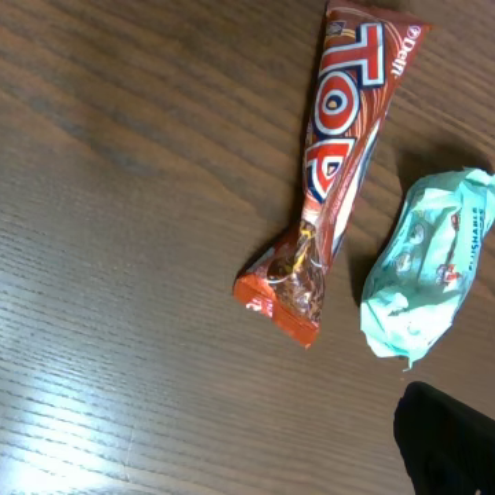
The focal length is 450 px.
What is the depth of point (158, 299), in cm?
25.2
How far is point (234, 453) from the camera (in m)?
0.282
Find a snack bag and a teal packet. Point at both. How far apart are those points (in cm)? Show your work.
Snack bag: pixel (373, 35), depth ≈ 21.4 cm
Teal packet: pixel (418, 283), depth ≈ 24.3 cm
Gap in the image plane ≈ 12.8 cm
Depth gap = 24.3 − 21.4 = 2.9 cm
Distance = √(gap in the image plane² + depth gap²) = √(12.8² + 2.9²) = 13.1 cm
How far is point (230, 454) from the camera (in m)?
0.281
